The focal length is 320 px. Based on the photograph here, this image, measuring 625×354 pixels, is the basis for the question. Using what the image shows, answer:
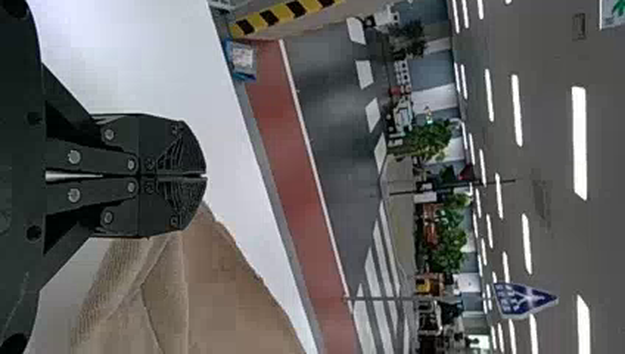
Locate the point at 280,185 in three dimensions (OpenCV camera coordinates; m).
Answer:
(-0.256, 0.076, 2.575)

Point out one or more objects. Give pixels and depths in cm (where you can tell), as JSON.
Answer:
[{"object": "blue sign", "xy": [525, 301], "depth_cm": 285.5}, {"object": "thin pole", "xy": [383, 298]}]

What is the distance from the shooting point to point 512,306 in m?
2.858

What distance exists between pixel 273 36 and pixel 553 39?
3.417 m

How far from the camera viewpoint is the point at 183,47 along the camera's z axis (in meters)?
0.535

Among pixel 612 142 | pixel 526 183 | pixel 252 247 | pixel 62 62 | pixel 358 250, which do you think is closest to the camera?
pixel 62 62

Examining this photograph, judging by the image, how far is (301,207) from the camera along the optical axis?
9.549 feet

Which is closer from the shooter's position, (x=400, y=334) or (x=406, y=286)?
(x=400, y=334)

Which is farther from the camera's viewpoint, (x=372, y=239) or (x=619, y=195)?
(x=372, y=239)

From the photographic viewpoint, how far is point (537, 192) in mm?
5249

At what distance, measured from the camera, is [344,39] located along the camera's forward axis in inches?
222.01

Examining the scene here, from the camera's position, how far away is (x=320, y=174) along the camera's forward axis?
11.394ft

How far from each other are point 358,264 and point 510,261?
5.839 metres

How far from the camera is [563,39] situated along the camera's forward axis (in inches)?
137.60

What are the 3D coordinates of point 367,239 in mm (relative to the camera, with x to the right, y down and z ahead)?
(869, 1011, 5047)

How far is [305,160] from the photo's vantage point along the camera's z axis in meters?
3.143

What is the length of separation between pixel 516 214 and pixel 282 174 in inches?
248.68

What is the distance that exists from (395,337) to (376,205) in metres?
2.470
